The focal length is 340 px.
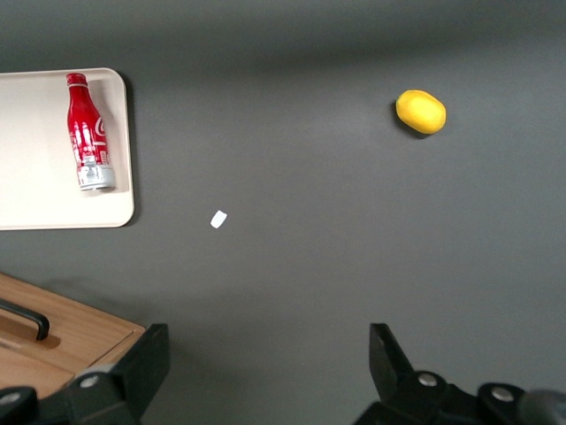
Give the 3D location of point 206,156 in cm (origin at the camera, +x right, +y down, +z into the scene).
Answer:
(-13.7, -9.7, 58.1)

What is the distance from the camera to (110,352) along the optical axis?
0.52m

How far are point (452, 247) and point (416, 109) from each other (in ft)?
0.79

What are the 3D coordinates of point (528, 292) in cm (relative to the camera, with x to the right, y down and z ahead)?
(41.4, 13.7, 57.9)

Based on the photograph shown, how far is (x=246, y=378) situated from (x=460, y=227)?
460mm

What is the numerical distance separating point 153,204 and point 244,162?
177mm

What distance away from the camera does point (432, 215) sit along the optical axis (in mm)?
574

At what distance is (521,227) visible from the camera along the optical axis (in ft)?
1.87

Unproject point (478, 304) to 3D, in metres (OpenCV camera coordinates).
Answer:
(0.331, 0.158, 0.584)

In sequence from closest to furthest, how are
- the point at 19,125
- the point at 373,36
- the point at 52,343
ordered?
the point at 52,343 → the point at 373,36 → the point at 19,125

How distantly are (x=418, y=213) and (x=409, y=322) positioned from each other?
0.627ft

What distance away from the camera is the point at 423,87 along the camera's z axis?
557mm

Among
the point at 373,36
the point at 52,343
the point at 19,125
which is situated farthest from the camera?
the point at 19,125

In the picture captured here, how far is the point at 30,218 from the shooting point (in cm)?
60.4

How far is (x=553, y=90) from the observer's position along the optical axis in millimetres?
549

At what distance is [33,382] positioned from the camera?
410 mm

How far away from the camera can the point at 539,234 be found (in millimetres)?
570

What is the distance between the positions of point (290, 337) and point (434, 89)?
1.598ft

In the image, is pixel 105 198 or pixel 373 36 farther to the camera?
pixel 105 198

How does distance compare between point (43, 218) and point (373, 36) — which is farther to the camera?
point (43, 218)

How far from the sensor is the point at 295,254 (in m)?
0.59

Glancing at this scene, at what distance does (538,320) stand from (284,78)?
1.970 ft
